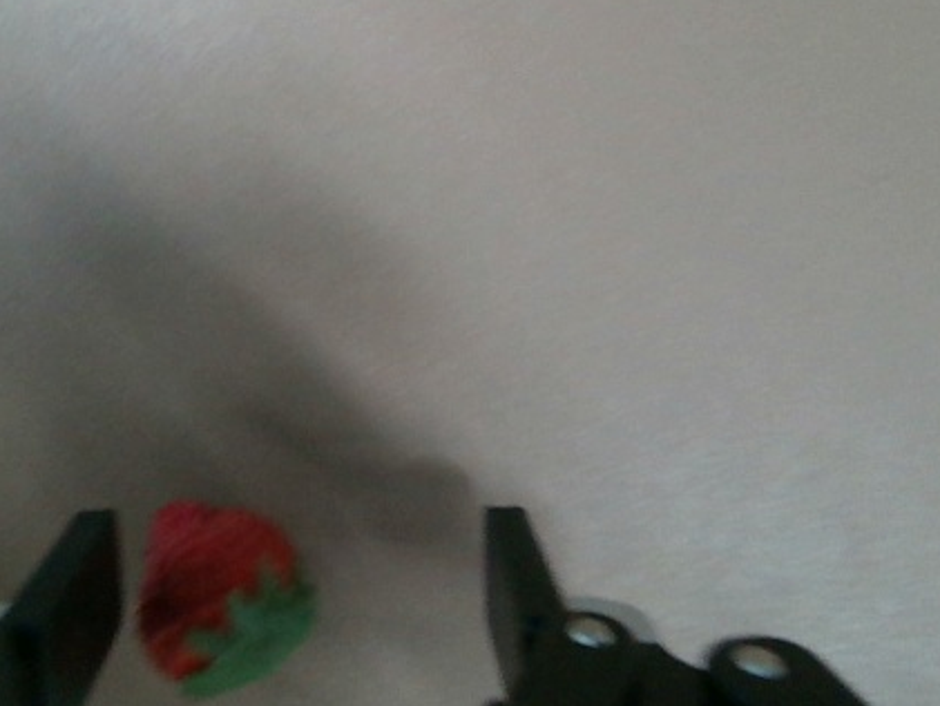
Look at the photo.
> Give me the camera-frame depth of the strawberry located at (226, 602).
That's 6.2 inches.
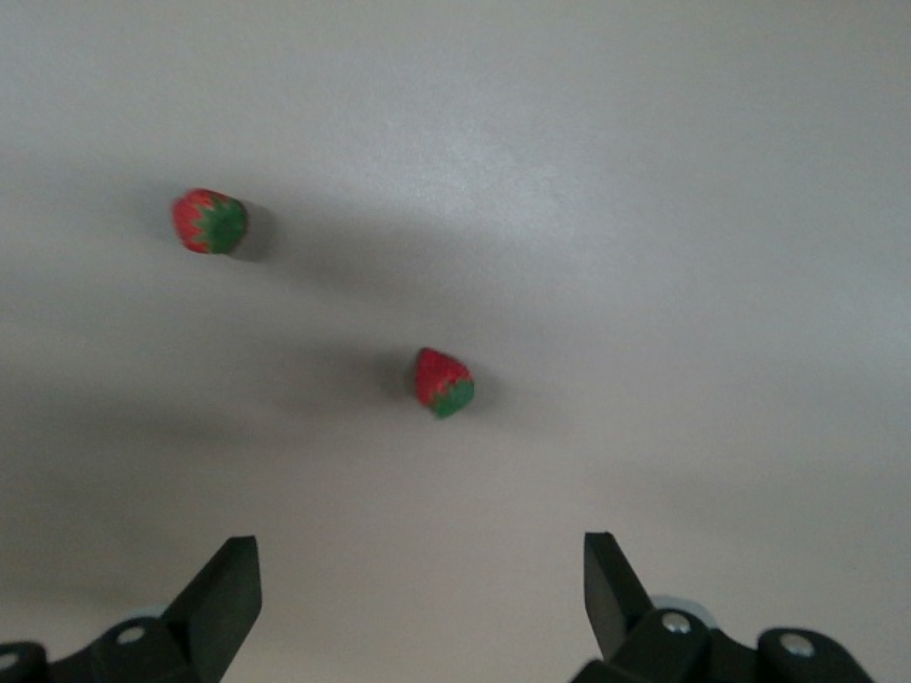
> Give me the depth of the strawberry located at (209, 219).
That's 10.3 inches.
